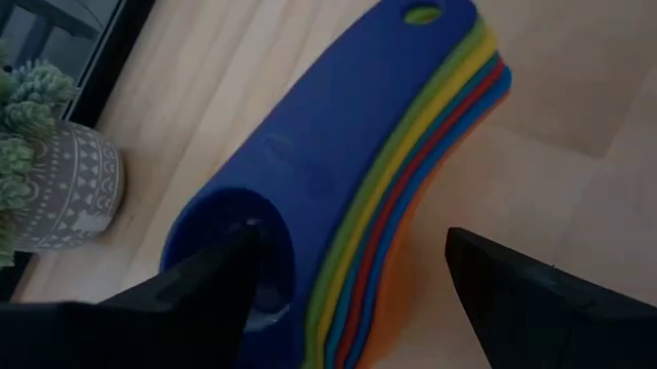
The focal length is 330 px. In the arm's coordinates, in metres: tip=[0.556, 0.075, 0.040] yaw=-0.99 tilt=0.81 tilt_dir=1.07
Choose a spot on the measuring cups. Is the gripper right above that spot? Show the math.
Measuring cups: pixel (339, 195)
Spot straight below the gripper: (361, 245)
Gap right in the image ≈ 0.008 m (as if seen from straight overhead; perspective puts the point's pixel left of the landing spot)
Gap up in the image ≈ 0.007 m
Image right, in the arm's axes = (cos(yaw), sin(yaw)) = (cos(-0.99), sin(-0.99)) = (0.549, -0.836)
Image up, in the arm's axes = (-sin(yaw), cos(yaw)) = (0.836, 0.549)
Move = gap right × image right + gap up × image up = 0.008 × (0.549, -0.836) + 0.007 × (0.836, 0.549) = (0.010, -0.003) m
Goal = tip + move = (0.556, 0.075) + (0.010, -0.003) = (0.566, 0.072) m
Distance to move = √(0.010² + (-0.003)²) = 0.010 m
Lined up (within 0.02 m)? 0.010 < 0.02, so yes
